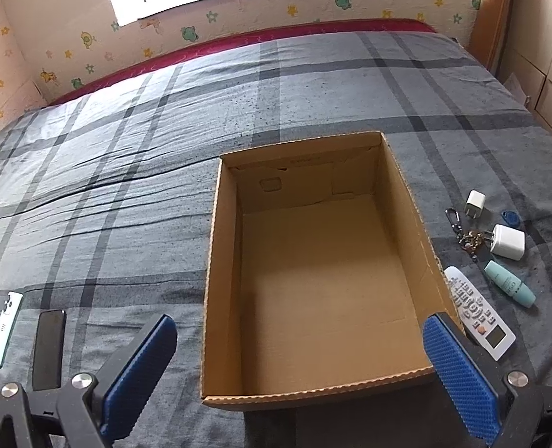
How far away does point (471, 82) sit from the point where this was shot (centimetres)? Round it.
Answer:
61 cm
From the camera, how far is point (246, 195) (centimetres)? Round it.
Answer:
43 cm
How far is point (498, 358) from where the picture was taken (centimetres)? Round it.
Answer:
25 cm
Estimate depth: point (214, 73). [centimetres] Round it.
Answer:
80 cm
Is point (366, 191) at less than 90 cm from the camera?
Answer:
Yep
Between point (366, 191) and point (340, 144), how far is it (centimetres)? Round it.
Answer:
10 cm
